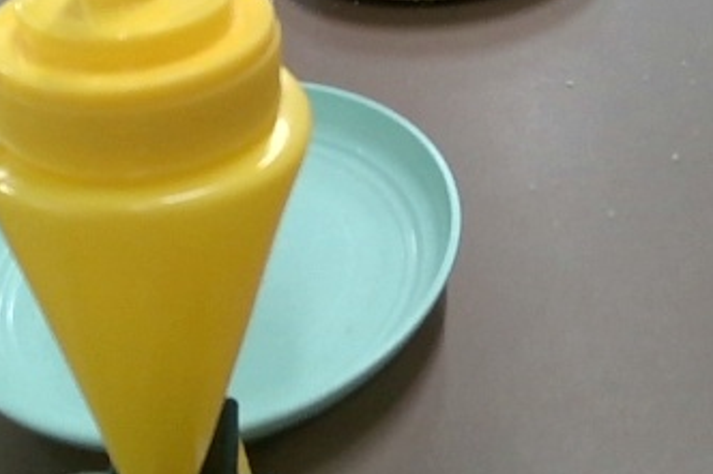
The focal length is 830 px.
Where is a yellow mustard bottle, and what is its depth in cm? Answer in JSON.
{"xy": [136, 159], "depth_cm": 9.4}
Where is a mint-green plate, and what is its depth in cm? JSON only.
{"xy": [364, 252], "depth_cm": 31.8}
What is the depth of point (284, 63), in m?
0.46
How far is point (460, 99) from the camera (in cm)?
40.3
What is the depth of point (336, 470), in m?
0.25
